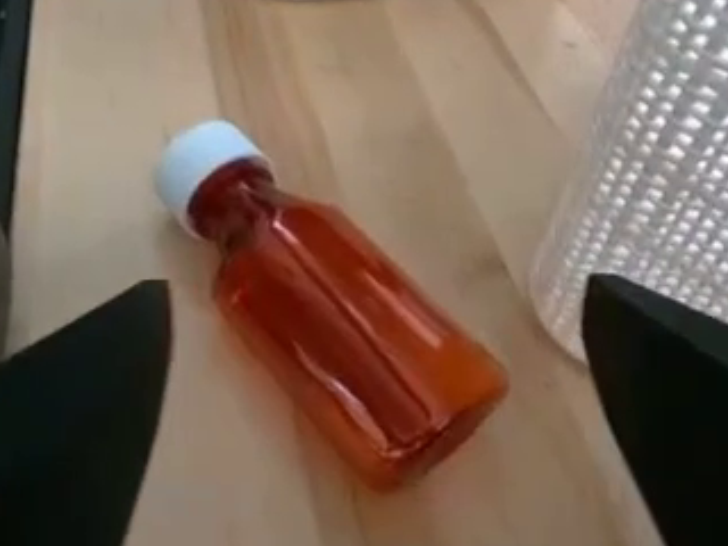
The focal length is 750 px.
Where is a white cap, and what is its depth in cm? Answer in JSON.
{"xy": [210, 144], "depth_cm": 20.1}
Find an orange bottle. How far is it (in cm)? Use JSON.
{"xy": [383, 369], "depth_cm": 16.4}
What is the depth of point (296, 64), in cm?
27.8
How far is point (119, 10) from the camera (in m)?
0.28
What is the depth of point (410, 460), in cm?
16.0
